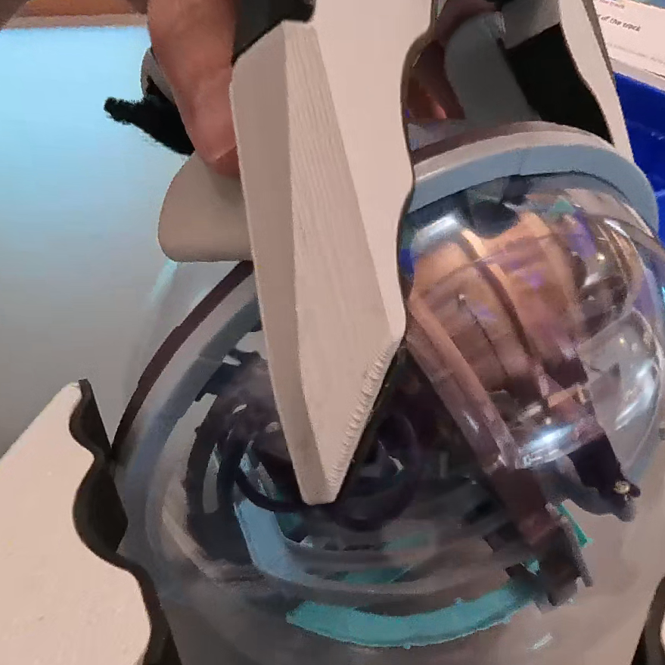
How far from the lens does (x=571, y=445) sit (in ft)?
0.334

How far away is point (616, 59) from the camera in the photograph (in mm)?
467

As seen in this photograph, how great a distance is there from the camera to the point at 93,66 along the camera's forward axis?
69.7 cm

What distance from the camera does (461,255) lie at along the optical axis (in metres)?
0.106

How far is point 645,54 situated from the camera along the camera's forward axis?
1.496 feet

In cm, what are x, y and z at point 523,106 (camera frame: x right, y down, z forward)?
(5.5, -6.2, 17.7)

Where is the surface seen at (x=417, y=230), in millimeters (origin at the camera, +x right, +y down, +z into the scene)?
(16, -17, 109)

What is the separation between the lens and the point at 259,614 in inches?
4.70

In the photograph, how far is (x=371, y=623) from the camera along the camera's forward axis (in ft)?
0.369

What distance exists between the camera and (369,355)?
89 millimetres

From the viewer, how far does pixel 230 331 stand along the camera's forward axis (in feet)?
0.356
